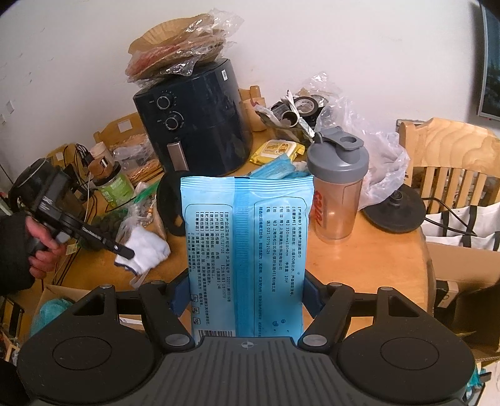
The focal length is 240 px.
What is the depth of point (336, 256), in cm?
36.9
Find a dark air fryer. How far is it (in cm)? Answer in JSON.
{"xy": [194, 125], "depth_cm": 47.9}
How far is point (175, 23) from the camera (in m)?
0.323
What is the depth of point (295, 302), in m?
0.121
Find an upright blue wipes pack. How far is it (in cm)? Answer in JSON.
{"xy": [247, 250], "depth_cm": 11.9}
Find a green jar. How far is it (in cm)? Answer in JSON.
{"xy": [116, 187], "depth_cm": 56.3}
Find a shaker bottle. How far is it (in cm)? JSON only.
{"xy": [337, 187], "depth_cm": 29.2}
